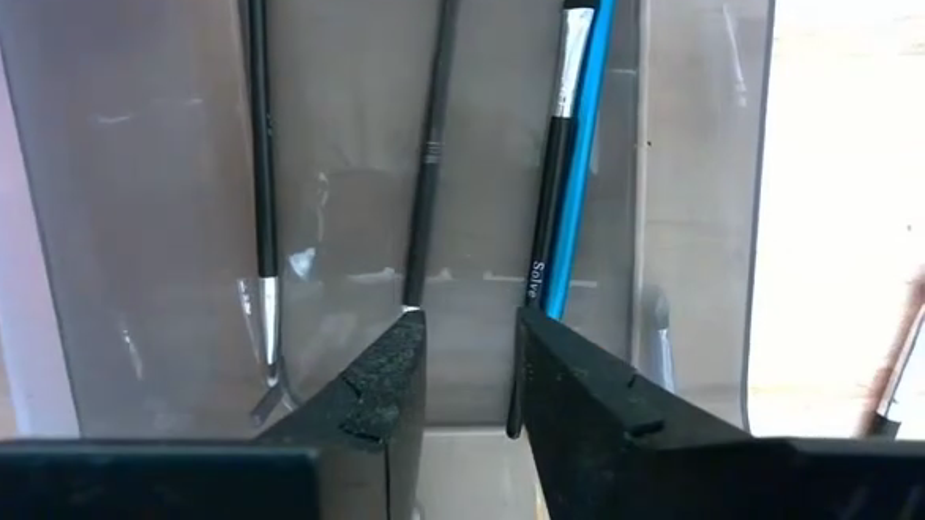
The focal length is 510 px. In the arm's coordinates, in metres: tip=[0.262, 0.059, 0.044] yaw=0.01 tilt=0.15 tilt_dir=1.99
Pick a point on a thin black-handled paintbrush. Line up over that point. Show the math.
Thin black-handled paintbrush: at (422, 222)
Spot straight below the gripper: (467, 259)
Error right in the picture ≈ -0.015 m
Error up in the picture ≈ 0.013 m
Picture right, in the arm's axes = (cos(yaw), sin(yaw)) = (cos(0.01), sin(0.01)) = (1.000, 0.010)
Picture up, in the arm's axes = (-sin(yaw), cos(yaw)) = (-0.010, 1.000)
Move = error right * picture right + error up * picture up = -0.015 * (1.000, 0.010) + 0.013 * (-0.010, 1.000) = (-0.015, 0.013) m
Target = tip + move = (0.262, 0.059) + (-0.015, 0.013) = (0.247, 0.072) m
Length of the move = sqrt((-0.015)^2 + 0.013^2) = 0.01985 m
Lined up before moving (within 0.02 m)? 0.01985 < 0.02, so yes
